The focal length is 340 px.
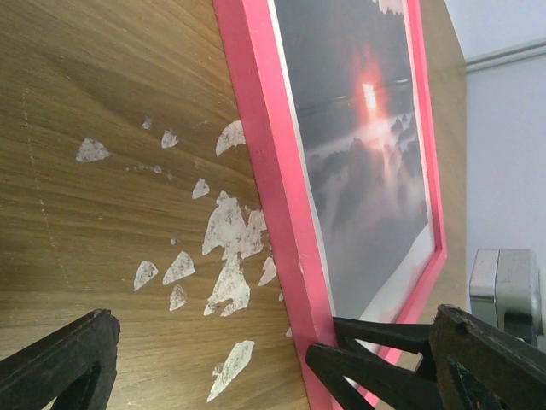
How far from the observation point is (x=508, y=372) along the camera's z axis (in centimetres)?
6.4

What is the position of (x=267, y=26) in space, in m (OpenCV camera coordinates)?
(-0.002, -0.093, 0.170)

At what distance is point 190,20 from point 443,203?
504 mm

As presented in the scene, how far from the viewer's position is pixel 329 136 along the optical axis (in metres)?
0.247

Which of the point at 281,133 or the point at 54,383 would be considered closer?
the point at 54,383

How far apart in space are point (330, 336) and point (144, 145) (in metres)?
0.159

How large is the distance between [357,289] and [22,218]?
0.235 meters

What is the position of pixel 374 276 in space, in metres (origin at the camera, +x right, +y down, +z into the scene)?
(0.093, 0.061, 0.303)

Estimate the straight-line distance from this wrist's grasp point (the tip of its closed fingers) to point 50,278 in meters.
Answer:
0.077

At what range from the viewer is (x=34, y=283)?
0.107 m

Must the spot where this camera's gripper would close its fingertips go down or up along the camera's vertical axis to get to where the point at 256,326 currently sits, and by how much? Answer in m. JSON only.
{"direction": "down", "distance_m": 0.032}

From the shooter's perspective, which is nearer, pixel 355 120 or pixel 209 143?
pixel 209 143

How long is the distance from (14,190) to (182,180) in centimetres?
6.3

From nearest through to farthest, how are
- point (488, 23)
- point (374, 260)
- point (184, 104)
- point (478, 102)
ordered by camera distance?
point (184, 104) < point (374, 260) < point (488, 23) < point (478, 102)

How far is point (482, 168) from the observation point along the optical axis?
0.746 m

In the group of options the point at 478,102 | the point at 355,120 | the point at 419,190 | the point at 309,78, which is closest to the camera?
the point at 309,78

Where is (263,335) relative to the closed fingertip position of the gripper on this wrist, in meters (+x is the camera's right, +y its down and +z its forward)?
(-0.006, 0.039, 0.097)

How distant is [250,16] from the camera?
0.162 m

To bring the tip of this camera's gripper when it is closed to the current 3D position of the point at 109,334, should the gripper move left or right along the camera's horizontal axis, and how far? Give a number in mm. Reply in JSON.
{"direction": "left", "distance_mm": 44}

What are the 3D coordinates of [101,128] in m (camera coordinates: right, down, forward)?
(-0.064, -0.030, 0.125)

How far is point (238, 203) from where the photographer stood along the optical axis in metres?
0.179

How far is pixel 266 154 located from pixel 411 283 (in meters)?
0.281

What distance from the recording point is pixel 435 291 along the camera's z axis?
1.607 ft

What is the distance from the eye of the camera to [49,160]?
11.1 cm

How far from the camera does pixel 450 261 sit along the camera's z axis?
0.570 meters

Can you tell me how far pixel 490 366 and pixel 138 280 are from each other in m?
0.119

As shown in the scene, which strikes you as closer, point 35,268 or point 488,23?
point 35,268
